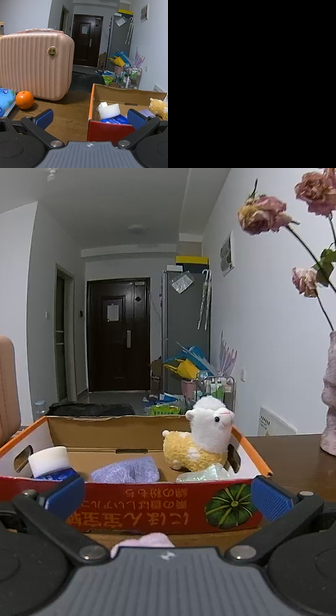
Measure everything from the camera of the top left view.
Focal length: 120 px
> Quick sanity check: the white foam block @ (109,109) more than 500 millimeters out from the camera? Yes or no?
No.
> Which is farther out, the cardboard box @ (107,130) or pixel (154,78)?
pixel (154,78)
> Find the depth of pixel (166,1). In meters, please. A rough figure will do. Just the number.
0.90
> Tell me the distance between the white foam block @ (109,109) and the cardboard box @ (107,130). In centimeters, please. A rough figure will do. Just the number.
9
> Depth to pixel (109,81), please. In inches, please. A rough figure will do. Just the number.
101
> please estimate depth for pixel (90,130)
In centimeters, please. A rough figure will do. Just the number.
22
